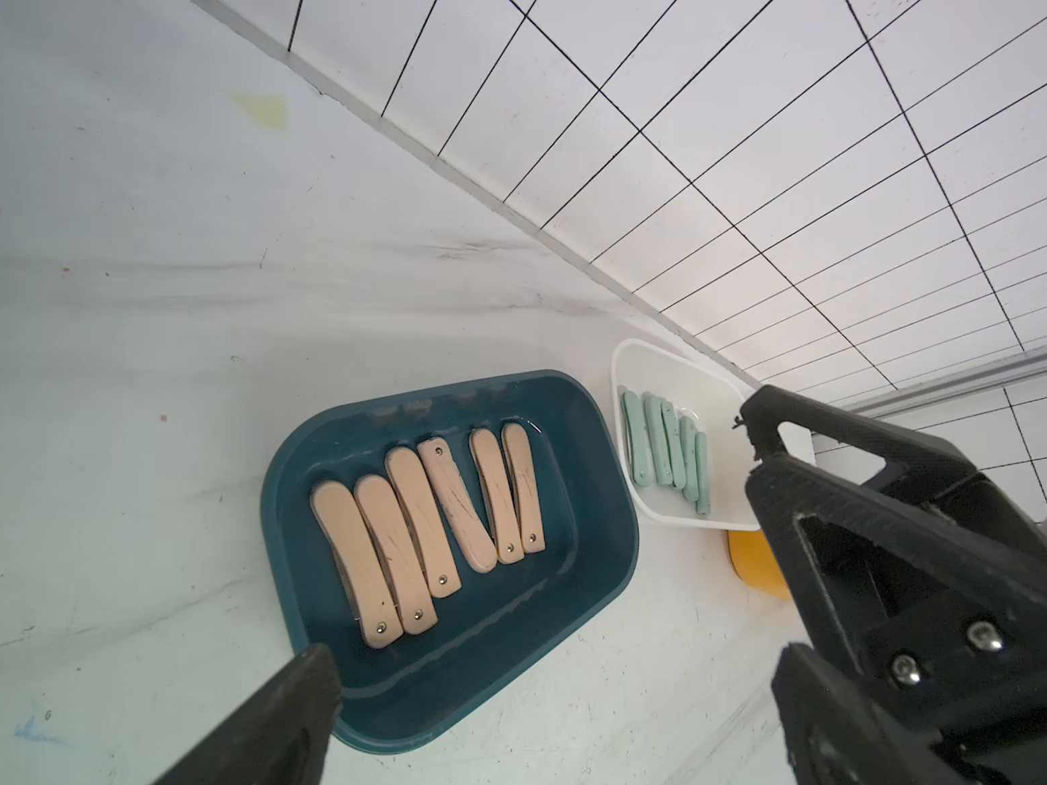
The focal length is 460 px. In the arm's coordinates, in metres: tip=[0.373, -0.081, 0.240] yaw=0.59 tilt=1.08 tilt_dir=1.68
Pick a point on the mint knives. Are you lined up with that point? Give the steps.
Mint knives: at (663, 455)
Spot straight below the gripper: (280, 645)
Error right in the image ≈ 0.340 m
Error up in the image ≈ 0.170 m
Image right, in the arm's axes = (cos(yaw), sin(yaw)) = (cos(0.59), sin(0.59)) = (0.831, 0.556)
Image up, in the arm's axes = (-sin(yaw), cos(yaw)) = (-0.556, 0.831)
Move = error right × image right + error up × image up = 0.340 × (0.831, 0.556) + 0.170 × (-0.556, 0.831) = (0.188, 0.330) m
Goal = tip + move = (0.373, -0.081) + (0.188, 0.330) = (0.561, 0.249) m
Length of the move = √(0.188² + 0.330²) = 0.380 m
Lined up (within 0.02 m)? 0.380 ≥ 0.02, so no
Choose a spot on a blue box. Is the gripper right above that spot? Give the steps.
Blue box: at (604, 560)
Spot straight below the gripper: (280, 645)
Error right in the image ≈ 0.218 m
Error up in the image ≈ 0.055 m
Image right, in the arm's axes = (cos(yaw), sin(yaw)) = (cos(0.59), sin(0.59)) = (0.831, 0.556)
Image up, in the arm's axes = (-sin(yaw), cos(yaw)) = (-0.556, 0.831)
Move = error right × image right + error up × image up = 0.218 × (0.831, 0.556) + 0.055 × (-0.556, 0.831) = (0.151, 0.167) m
Goal = tip + move = (0.373, -0.081) + (0.151, 0.167) = (0.524, 0.086) m
Length of the move = √(0.151² + 0.167²) = 0.225 m
Lined up (within 0.02 m)? 0.225 ≥ 0.02, so no
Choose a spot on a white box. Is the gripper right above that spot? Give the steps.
White box: at (646, 364)
Spot straight below the gripper: (280, 645)
Error right in the image ≈ 0.288 m
Error up in the image ≈ 0.247 m
Image right, in the arm's axes = (cos(yaw), sin(yaw)) = (cos(0.59), sin(0.59)) = (0.831, 0.556)
Image up, in the arm's axes = (-sin(yaw), cos(yaw)) = (-0.556, 0.831)
Move = error right × image right + error up × image up = 0.288 × (0.831, 0.556) + 0.247 × (-0.556, 0.831) = (0.102, 0.365) m
Goal = tip + move = (0.373, -0.081) + (0.102, 0.365) = (0.475, 0.284) m
Length of the move = √(0.102² + 0.365²) = 0.379 m
Lined up (within 0.02 m)? 0.379 ≥ 0.02, so no
